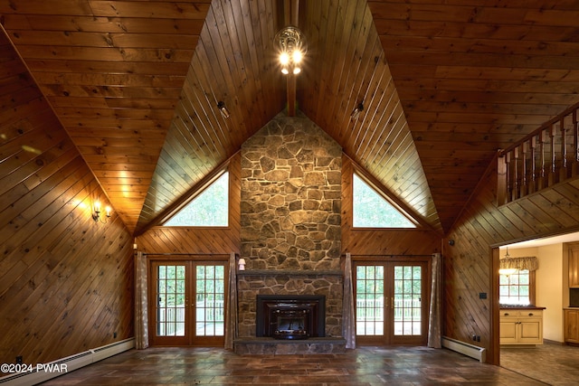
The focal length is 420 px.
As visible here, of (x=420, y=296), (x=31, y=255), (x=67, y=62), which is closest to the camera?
(x=67, y=62)

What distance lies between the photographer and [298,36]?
515 centimetres

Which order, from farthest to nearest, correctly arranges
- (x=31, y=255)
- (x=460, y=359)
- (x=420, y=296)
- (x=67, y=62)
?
(x=420, y=296)
(x=460, y=359)
(x=31, y=255)
(x=67, y=62)

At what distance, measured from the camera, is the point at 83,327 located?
6.26m

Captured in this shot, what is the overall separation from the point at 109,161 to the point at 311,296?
4.28 meters

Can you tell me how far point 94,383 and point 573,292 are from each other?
8857 mm

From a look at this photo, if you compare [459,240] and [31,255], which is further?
[459,240]

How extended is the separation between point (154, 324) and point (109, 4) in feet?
20.3

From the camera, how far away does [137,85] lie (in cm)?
458

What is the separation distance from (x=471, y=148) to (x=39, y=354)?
20.8ft

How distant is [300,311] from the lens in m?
7.77

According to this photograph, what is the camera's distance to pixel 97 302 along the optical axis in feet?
21.9

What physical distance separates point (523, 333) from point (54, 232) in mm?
8159

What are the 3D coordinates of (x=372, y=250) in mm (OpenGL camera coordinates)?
(1636, -1144, -8234)

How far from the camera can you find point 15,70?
14.2 feet

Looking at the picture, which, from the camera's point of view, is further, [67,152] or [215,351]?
[215,351]

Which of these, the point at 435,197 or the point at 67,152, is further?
the point at 435,197

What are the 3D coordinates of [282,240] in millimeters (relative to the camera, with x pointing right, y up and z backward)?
(-131, -907, -8031)

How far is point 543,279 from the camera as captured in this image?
902 centimetres

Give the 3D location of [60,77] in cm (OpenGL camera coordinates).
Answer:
(-243, 123, -441)

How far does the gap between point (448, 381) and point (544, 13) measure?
4513 millimetres

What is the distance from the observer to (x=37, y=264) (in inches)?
203

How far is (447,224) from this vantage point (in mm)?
7793
